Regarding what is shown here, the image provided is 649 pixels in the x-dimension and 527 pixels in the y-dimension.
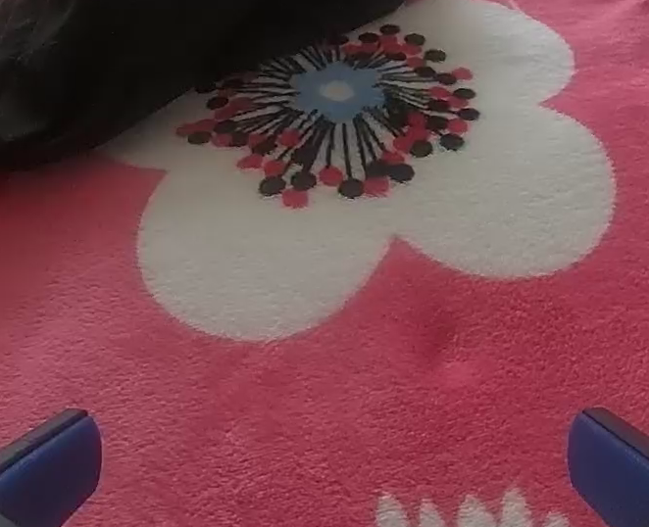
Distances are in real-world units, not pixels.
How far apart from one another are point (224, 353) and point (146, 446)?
3.8 centimetres

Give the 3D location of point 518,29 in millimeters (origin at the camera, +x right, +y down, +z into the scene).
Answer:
(95, -116, 341)

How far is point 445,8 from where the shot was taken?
352 millimetres

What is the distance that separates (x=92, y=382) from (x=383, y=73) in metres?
0.18

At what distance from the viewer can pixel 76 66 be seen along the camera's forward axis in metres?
0.27

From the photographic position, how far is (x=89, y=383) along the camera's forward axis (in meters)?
0.21

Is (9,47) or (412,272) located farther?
(9,47)

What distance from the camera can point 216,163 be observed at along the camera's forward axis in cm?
27.6

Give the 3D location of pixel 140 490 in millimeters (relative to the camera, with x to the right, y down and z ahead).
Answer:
(-51, 62, 190)

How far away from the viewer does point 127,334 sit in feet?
0.74

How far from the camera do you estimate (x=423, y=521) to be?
0.18 metres

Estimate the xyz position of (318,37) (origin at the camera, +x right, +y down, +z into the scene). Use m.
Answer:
(-0.003, -0.104, 0.328)

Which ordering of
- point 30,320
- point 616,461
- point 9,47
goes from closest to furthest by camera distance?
1. point 616,461
2. point 30,320
3. point 9,47

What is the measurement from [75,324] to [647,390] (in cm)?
18.0

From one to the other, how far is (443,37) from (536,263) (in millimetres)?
147

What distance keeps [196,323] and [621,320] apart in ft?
0.44

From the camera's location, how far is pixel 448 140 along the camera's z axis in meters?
0.28

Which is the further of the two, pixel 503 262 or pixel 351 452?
pixel 503 262

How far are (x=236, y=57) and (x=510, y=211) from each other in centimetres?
13.5

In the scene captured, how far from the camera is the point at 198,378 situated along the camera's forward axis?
213 mm

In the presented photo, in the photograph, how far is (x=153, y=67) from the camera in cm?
28.0

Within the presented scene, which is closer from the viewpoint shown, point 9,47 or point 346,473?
point 346,473

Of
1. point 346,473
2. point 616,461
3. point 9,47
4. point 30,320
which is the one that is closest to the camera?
point 616,461
